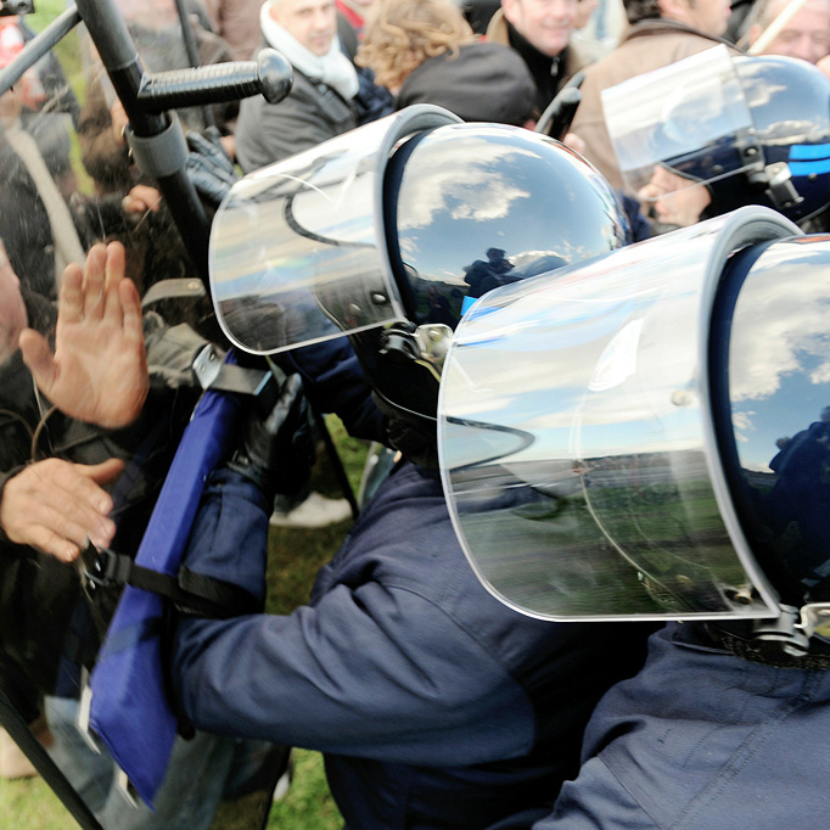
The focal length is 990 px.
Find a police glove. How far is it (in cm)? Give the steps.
Location: (278, 442)
Opposite edges: (263, 491), (297, 375)
Size in pixels = sqrt((297 - 263)^2 + (491 - 375)^2) = 121 px
Real size ≈ 12.9 cm
Depth = focal length * real size / size in pixels = 990 * 12.9 / 121 = 105.5 cm
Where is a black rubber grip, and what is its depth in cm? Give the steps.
Location: (217, 83)
Opposite edges: (138, 95), (292, 72)
Size in pixels = sqrt((292 - 138)^2 + (95 - 72)^2) = 156 px
Real size ≈ 12.8 cm
Depth = focal length * real size / size in pixels = 990 * 12.8 / 156 = 81.2 cm
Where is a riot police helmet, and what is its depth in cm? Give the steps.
Location: (399, 240)
Opposite edges: (213, 295), (607, 185)
Size in pixels = sqrt((607 - 213)^2 + (295 - 185)^2) = 409 px
Real size ≈ 35.9 cm
Depth = focal length * real size / size in pixels = 990 * 35.9 / 409 = 86.9 cm
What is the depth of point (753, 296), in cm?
62.2
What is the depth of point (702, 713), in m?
0.676
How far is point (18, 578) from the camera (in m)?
0.666
